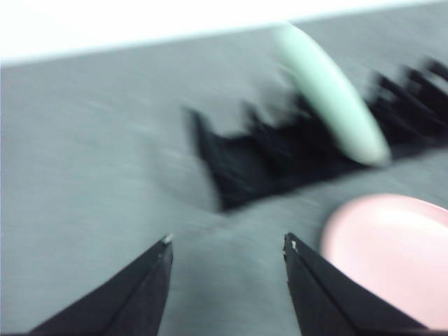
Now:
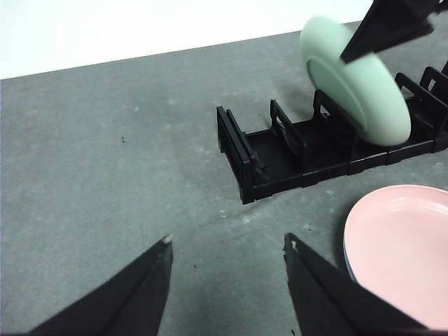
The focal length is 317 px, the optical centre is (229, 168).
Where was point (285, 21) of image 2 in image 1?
[263, 13]
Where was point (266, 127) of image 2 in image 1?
[244, 129]
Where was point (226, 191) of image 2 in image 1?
[201, 200]
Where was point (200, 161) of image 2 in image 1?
[174, 167]
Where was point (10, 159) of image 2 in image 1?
out of view
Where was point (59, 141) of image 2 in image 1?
[19, 144]
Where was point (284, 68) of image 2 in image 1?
[262, 64]
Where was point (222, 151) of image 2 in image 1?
[197, 156]
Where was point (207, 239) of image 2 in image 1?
[181, 253]
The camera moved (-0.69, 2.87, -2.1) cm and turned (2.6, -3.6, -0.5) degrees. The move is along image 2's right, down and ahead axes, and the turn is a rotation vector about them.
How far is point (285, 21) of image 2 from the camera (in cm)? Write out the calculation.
Match in image 1: (263, 13)
Lens distortion: small
Without the rotation = (263, 13) rotated by (-2.6, 3.6, 0.5) degrees = (284, 30)
Disparity in y = 30 - 21 = 9 px, too small to triangulate
Estimated depth: about 75.7 cm
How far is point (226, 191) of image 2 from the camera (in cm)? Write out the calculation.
Match in image 1: (201, 200)
Lens distortion: small
Without the rotation = (201, 200) rotated by (-2.6, 3.6, 0.5) degrees = (221, 214)
Disparity in y = 214 - 191 = 23 px
Pixels from centre = 214 - 168 = 46 px
Depth = (focal length * move down - pixels from centre * move ahead) / disparity = (317 * 2.87 - 46 * (-2.1)) / 23 = (909.79 - (-96.6)) / 23 = 1006.39 / 23 = 43.8 cm
